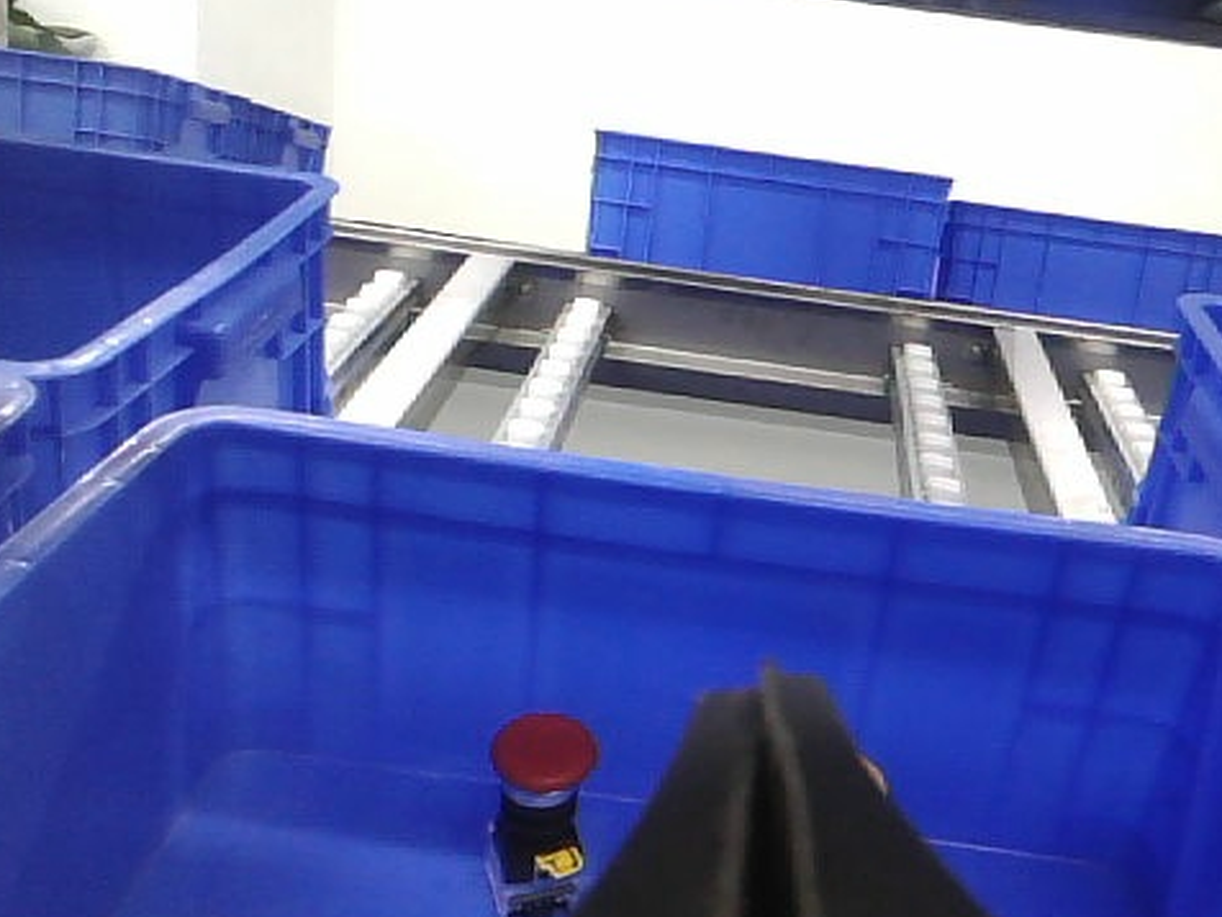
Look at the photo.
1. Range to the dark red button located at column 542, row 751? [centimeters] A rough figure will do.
47 centimeters.
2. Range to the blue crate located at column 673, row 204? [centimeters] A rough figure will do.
150 centimeters.
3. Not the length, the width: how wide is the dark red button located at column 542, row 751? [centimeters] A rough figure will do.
4 centimeters.
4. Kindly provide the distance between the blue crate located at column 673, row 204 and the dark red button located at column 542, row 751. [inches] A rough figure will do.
44 inches.
